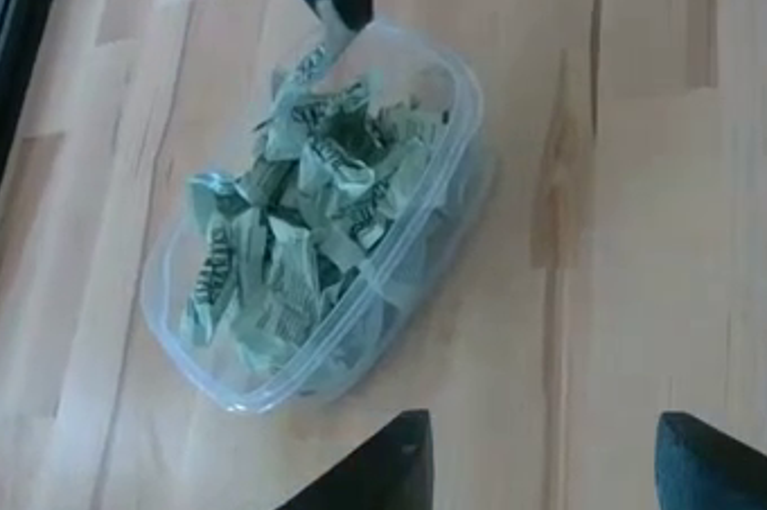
Query: The sachets at (x=294, y=220): still ahead of the fingertips after they advance 4 inches in the direction they face? Answer yes or no.
Result: Yes.
Query: The sachets at (x=294, y=220), relative to the gripper: left side or right side? Tell me briefly.
Result: From the hand's current position, the sachets at (x=294, y=220) is to the left.
